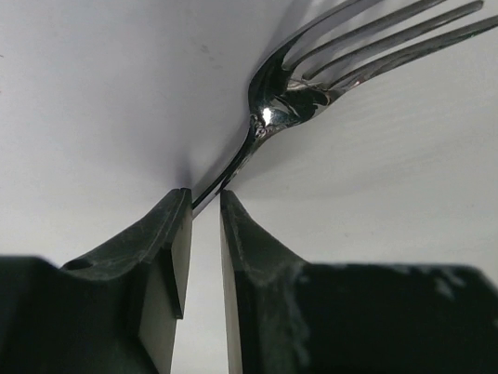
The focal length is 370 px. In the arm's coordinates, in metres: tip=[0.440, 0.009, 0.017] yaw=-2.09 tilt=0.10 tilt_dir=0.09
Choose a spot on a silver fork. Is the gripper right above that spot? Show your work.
Silver fork: at (282, 101)
Where the gripper would land: (205, 187)
Gap right in the picture ≈ 0.026 m
Gap up in the picture ≈ 0.048 m
Picture right, in the arm's axes = (cos(yaw), sin(yaw)) = (cos(-2.09), sin(-2.09)) = (-0.496, -0.868)
Picture up, in the arm's axes = (-sin(yaw), cos(yaw)) = (0.868, -0.496)
Move = gap right * picture right + gap up * picture up = 0.026 * (-0.496, -0.868) + 0.048 * (0.868, -0.496) = (0.029, -0.046) m
New position = tip + move = (0.440, 0.009) + (0.029, -0.046) = (0.469, -0.037) m
Distance to move = sqrt(0.029^2 + (-0.046)^2) = 0.054 m
Lined up (within 0.02 m)? 0.054 >= 0.02, so no
